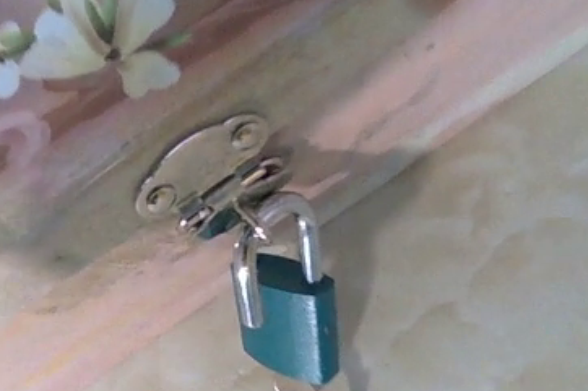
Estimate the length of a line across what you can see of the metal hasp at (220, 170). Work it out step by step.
Physical size ≈ 2.3 cm
Edge pixels: (161, 218), (269, 132)
Size in pixels = sqrt((269 - 161)^2 + (218 - 132)^2) = 138 px
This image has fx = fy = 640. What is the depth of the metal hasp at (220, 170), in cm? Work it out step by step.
Depth = focal length * physical size / size in pixels = 640 * 2.3 / 138 = 10.7 cm
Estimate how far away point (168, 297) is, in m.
0.147
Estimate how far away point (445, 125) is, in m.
0.153
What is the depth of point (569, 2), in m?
0.130
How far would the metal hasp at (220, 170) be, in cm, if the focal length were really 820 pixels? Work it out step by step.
Depth = focal length * physical size / size in pixels = 820 * 2.3 / 138 = 13.7 cm
